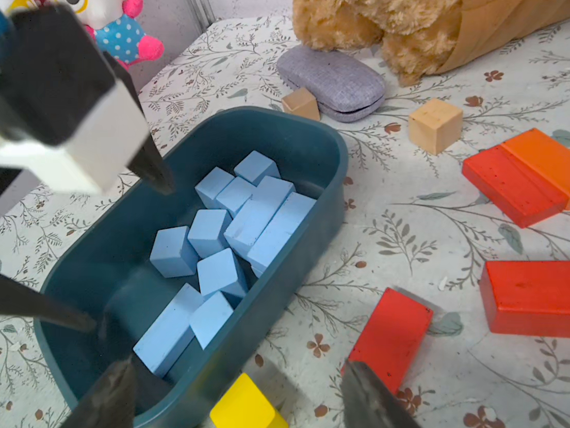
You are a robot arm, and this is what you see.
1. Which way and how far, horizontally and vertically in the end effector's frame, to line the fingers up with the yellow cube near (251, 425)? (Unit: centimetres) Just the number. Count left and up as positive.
(-0.6, -10.8)
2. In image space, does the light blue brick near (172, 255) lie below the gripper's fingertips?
no
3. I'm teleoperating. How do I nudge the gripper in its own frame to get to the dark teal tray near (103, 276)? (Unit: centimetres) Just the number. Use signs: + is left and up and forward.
(12.1, -11.6, 17.6)
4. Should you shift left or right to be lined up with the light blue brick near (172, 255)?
left
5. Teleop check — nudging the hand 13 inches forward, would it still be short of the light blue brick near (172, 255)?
no
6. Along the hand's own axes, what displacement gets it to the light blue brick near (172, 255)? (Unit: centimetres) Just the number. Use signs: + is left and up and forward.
(5.8, -9.0, 17.3)
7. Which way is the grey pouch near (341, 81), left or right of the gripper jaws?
right
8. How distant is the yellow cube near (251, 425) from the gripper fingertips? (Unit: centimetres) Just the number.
12.0
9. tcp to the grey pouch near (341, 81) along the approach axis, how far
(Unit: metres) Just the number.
0.298
